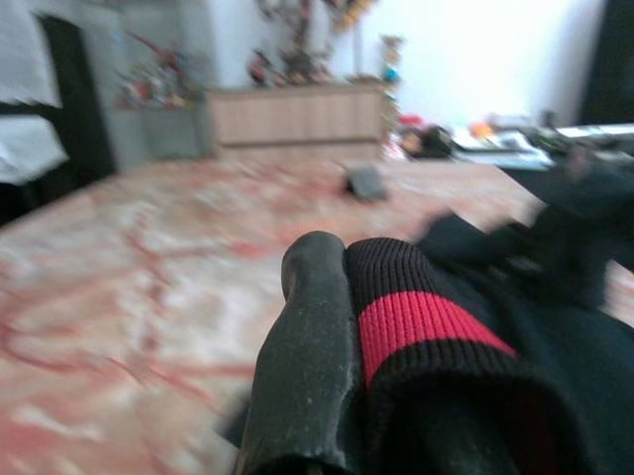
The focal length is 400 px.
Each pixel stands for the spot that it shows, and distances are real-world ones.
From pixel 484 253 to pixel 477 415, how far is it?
30.6cm

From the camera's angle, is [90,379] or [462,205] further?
[462,205]

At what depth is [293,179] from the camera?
0.802m

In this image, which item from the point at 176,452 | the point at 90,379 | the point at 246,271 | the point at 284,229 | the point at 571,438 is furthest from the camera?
the point at 284,229

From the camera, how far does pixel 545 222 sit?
0.951ft

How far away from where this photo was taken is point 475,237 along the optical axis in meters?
0.371

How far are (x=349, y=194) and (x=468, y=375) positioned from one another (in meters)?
0.629

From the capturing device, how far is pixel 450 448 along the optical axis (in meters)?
0.070

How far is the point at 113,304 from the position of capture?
38.6cm

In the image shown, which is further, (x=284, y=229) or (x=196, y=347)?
(x=284, y=229)

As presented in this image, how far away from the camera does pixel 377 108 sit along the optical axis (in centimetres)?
124.8

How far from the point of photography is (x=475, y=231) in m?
0.393

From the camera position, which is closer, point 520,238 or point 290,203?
point 520,238

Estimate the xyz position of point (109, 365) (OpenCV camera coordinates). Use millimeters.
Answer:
(-162, 97, 305)

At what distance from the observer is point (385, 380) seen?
0.080 meters

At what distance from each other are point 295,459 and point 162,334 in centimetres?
29.9

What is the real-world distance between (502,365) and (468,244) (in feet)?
1.023

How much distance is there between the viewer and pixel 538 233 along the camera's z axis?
11.75 inches

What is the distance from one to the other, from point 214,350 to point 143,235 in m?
0.297

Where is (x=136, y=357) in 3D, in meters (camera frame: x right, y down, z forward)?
(-0.145, 0.092, 0.312)

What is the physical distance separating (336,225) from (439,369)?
1.609 feet

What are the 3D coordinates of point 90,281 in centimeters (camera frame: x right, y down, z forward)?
(-24.9, 4.5, 42.8)

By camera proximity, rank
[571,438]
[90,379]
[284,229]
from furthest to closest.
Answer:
[284,229] > [90,379] > [571,438]
